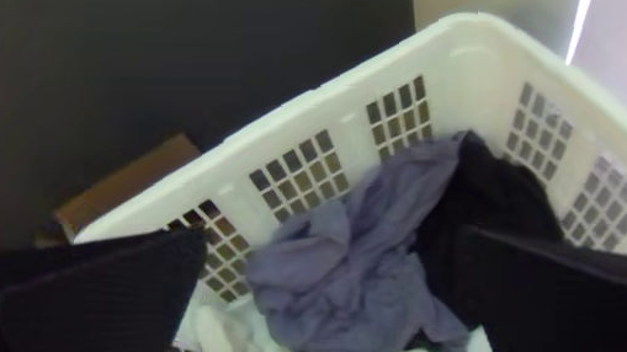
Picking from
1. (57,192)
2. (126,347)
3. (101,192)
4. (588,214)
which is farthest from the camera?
(57,192)

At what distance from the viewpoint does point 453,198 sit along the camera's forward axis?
544 mm

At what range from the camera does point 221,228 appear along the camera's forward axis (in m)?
0.485

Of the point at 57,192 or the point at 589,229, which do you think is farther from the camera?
the point at 57,192

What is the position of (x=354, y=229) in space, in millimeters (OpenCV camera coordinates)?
(51, 68, 534)

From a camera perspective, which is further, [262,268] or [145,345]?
[262,268]

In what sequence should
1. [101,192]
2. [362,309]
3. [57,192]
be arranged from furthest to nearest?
1. [57,192]
2. [101,192]
3. [362,309]

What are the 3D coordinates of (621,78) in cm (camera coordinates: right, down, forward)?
(51.0, -14.9, 55.5)

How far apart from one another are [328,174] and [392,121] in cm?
9.8

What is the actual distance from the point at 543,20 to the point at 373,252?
54.7 centimetres

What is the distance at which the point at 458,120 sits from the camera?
523 millimetres

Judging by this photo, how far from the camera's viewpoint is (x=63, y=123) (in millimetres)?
942

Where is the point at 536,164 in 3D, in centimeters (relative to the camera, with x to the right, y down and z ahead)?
(27.3, -0.9, 47.2)

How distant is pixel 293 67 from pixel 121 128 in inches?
19.76

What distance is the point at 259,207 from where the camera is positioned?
0.490 metres

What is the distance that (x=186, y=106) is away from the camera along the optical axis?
108.0 cm

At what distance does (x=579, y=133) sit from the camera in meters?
0.377

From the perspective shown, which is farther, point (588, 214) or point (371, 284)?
point (371, 284)

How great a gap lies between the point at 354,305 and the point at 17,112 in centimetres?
90.4

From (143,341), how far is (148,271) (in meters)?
0.015

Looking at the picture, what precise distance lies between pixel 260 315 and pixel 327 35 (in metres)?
0.806

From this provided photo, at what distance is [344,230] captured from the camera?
0.518m

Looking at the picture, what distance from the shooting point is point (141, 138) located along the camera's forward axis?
42.93 inches
